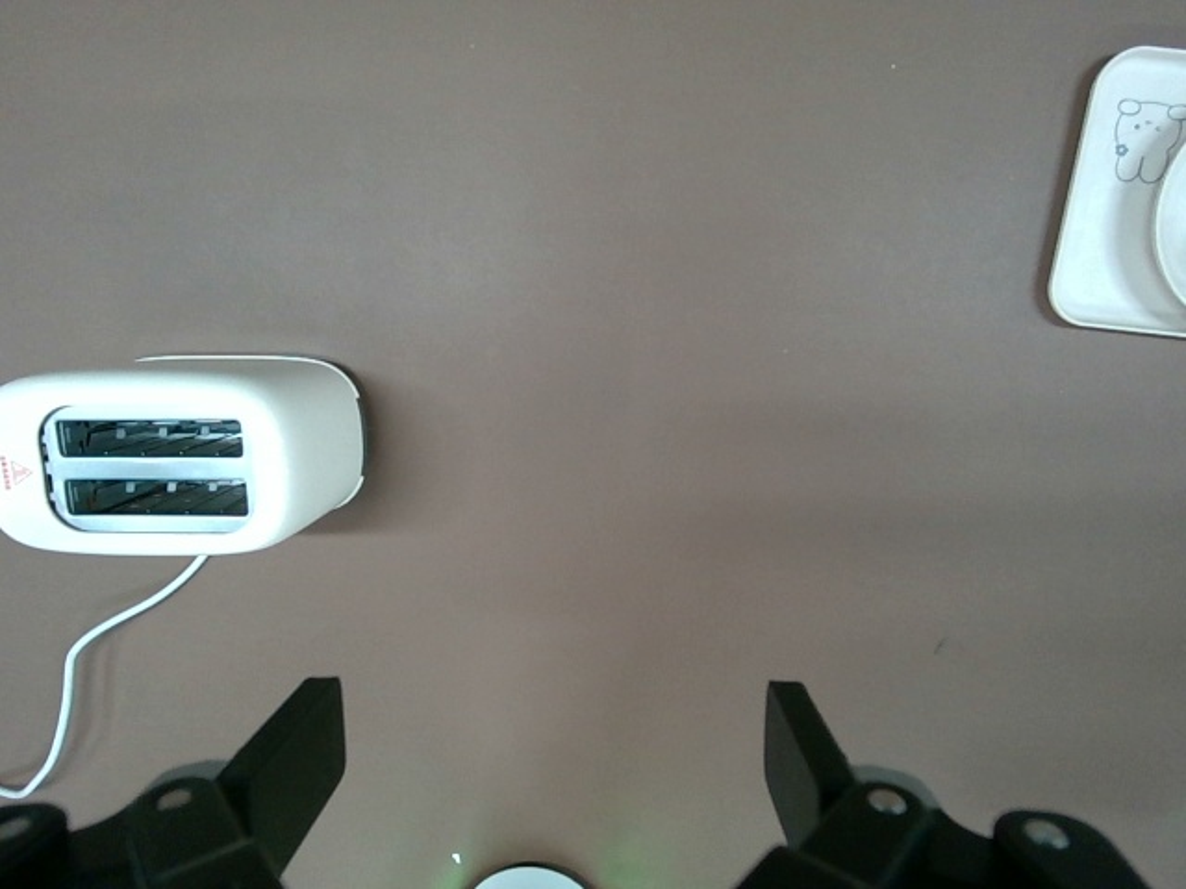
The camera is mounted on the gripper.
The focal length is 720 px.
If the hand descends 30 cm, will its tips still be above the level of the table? Yep.
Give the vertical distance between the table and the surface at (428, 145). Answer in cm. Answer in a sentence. It's 0.0 cm up.
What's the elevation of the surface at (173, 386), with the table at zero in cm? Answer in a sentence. It's 14.7 cm up.
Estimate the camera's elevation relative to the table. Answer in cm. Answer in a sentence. It's 63.0 cm up.
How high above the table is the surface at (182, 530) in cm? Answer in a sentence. It's 14.9 cm up.
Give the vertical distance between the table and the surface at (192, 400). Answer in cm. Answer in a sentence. It's 15.3 cm up.
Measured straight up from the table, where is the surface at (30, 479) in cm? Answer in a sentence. It's 15.7 cm up.
